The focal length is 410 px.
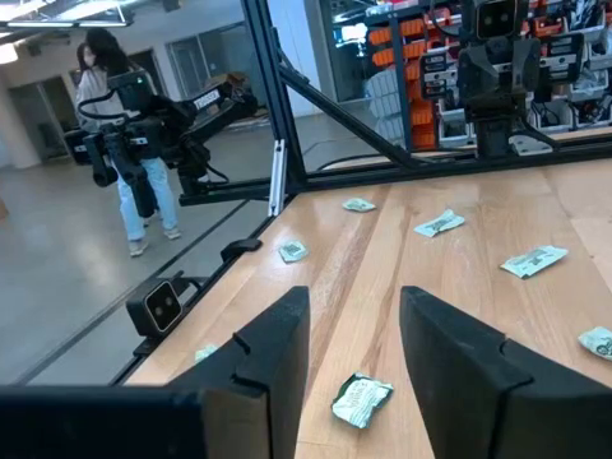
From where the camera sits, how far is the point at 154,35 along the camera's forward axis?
4.77 m

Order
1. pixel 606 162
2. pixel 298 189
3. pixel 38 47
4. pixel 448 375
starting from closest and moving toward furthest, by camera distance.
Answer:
pixel 448 375 → pixel 606 162 → pixel 298 189 → pixel 38 47

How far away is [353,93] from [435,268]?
460.8 cm

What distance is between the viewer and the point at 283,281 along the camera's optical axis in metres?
0.49

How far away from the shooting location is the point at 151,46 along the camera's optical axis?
4.80 m

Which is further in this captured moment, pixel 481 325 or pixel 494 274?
pixel 494 274

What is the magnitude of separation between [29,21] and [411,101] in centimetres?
440.3

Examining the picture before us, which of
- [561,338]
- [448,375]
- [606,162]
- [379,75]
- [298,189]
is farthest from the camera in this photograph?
[379,75]

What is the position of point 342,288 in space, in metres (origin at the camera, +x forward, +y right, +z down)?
(0.445, 0.039, 0.064)

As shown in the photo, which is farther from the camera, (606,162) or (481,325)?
(606,162)

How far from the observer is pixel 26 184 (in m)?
4.99

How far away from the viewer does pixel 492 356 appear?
0.216 feet

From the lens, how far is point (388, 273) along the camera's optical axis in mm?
450

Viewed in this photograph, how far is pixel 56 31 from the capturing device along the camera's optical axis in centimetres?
462.1

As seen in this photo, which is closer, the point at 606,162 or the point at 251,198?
the point at 606,162

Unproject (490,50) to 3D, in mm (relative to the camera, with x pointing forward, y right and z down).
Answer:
(498, 226, -220)

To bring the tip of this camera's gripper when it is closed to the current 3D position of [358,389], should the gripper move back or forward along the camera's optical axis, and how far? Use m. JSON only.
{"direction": "forward", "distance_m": 0.194}

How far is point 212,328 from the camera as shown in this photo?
0.43m

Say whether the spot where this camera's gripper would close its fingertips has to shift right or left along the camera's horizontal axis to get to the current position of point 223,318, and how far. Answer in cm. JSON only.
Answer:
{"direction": "left", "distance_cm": 10.1}

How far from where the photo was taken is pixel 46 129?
4.87 metres

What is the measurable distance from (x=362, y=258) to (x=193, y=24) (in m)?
5.07

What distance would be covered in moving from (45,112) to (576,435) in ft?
19.14

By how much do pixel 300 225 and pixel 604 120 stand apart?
1988 mm

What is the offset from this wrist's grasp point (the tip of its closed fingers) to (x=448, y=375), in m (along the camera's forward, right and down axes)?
(-0.034, 0.014, 0.008)

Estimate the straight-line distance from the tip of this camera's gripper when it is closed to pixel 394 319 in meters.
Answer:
0.28

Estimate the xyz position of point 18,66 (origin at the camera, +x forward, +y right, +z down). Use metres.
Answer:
(4.610, -3.209, -1.815)

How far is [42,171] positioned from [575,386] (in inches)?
239.84
